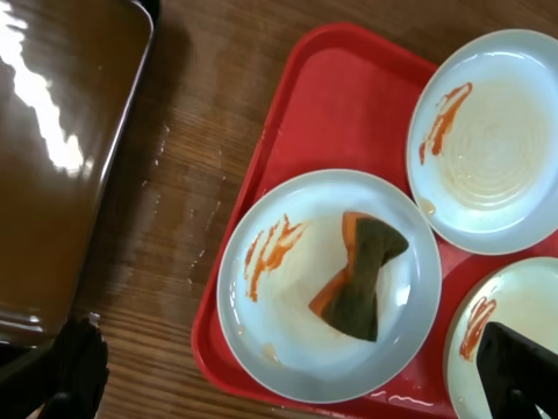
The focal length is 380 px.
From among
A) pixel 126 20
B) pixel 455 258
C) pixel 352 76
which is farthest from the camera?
pixel 455 258

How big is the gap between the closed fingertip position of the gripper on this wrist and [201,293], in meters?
0.212

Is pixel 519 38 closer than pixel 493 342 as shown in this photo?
No

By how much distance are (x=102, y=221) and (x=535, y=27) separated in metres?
0.414

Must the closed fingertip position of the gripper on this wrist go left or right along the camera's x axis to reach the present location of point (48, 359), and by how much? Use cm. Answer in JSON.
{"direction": "left", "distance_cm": 4.8}

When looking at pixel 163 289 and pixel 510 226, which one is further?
pixel 510 226

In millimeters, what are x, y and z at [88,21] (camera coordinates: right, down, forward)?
(-131, -130, 263)

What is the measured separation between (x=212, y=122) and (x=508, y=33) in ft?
0.782

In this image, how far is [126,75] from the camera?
27.0 cm

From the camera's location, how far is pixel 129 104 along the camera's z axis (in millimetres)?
270

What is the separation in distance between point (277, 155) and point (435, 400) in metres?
0.267

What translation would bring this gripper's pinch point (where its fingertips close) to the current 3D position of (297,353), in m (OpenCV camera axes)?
(0.013, 0.084, 0.214)

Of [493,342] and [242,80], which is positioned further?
[242,80]

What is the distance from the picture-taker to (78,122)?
0.266 m

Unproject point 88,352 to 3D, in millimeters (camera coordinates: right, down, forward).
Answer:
(-45, 34, 90)

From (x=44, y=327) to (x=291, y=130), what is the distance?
0.753 ft

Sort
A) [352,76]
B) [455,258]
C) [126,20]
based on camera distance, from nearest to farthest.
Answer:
[126,20] < [352,76] < [455,258]

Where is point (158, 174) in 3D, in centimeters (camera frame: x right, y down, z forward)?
(-8.9, -2.6, 28.4)

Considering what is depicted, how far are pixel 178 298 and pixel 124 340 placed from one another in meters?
0.050

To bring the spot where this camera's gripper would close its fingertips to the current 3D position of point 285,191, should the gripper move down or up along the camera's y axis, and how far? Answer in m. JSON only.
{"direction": "up", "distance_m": 0.048}

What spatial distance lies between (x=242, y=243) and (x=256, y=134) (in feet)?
0.282

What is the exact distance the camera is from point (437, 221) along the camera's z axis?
0.317 m

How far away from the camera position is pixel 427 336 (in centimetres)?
33.7

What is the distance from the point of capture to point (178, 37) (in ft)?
0.923

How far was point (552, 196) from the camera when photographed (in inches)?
13.10

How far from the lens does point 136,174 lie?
0.921 feet

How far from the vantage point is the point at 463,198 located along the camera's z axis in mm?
327
